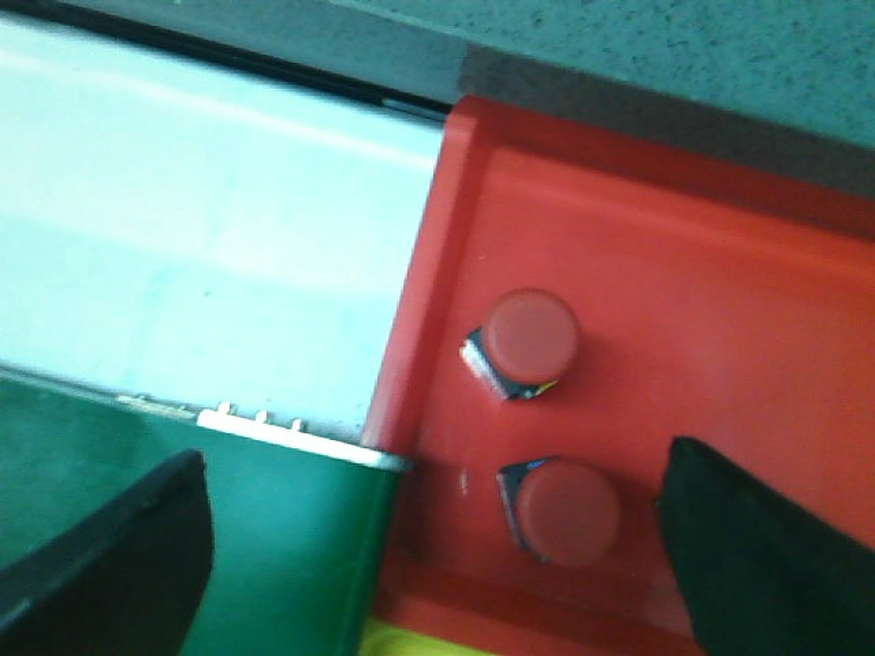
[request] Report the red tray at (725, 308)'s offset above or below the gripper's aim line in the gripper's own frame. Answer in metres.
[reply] Down by 0.045 m
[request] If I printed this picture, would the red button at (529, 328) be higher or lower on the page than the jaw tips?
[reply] Higher
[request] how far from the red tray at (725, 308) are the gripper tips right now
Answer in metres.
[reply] 0.263 m
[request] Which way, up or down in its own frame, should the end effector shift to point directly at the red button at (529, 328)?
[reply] Down
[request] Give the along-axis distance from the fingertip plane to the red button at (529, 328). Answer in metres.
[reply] 0.136 m
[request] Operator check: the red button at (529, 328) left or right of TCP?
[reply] Right
